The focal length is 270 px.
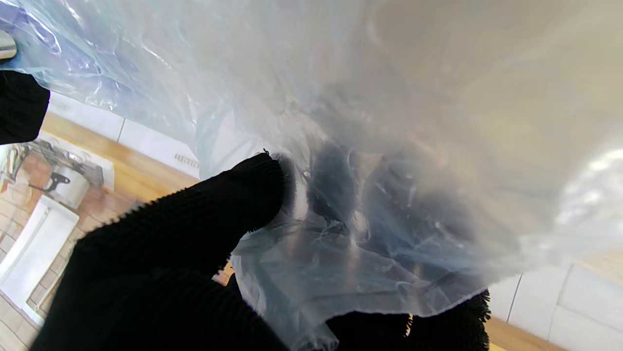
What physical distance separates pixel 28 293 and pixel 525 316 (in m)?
0.786

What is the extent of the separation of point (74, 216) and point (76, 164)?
0.104 metres

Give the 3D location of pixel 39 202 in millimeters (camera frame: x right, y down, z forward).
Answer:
(-519, 34, 514)

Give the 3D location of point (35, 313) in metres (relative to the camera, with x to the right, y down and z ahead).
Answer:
(-0.458, 0.219, 0.442)

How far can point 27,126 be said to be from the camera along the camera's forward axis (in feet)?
0.561

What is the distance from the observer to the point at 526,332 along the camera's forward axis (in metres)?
0.346

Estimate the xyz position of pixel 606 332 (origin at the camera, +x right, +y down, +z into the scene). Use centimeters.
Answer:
(38.7, 19.0, 33.1)

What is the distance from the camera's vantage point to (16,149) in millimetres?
524

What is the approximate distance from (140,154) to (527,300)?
0.657 meters

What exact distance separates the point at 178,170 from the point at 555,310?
605mm

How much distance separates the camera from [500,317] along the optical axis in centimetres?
35.3

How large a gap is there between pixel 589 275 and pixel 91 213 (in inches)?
30.90

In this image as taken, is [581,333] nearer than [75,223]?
Yes

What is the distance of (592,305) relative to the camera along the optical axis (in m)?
0.336

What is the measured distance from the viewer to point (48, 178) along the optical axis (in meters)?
0.518

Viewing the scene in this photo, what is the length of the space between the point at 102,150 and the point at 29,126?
1.316ft

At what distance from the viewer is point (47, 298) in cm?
44.7

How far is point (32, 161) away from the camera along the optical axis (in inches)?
20.53

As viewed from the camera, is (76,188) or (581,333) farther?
(76,188)

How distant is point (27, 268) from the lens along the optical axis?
0.474m
